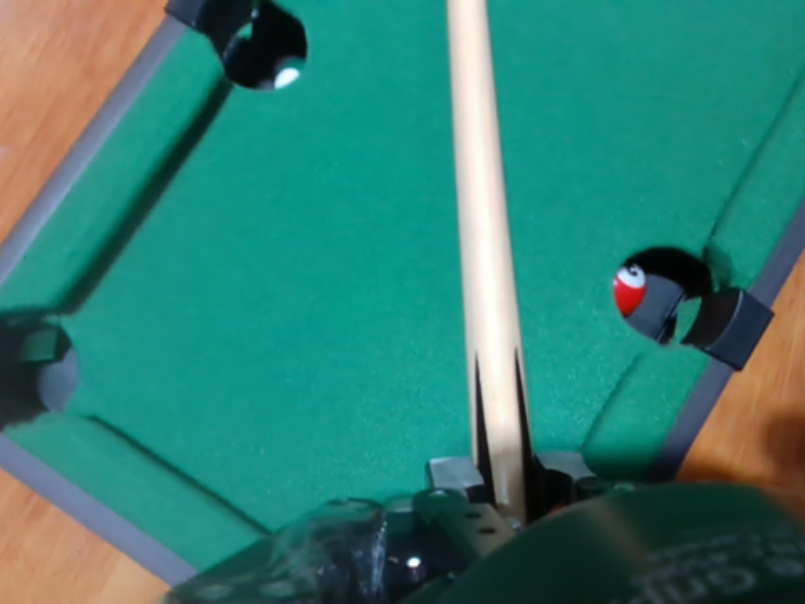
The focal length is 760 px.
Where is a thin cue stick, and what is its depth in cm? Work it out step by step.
Pixel: (490, 302)
Edges: (462, 261), (513, 258)
Size in pixels = √((513 − 462)² + (261 − 258)²) = 51 px
Real size ≈ 1.2 cm
Distance = focal length × real size / size in pixels = 760 × 1.2 / 51 = 17.9 cm
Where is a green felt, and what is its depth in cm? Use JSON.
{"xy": [264, 328], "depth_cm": 27.0}
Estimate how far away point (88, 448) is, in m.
0.248
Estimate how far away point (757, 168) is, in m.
0.265
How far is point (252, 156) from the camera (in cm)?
27.8
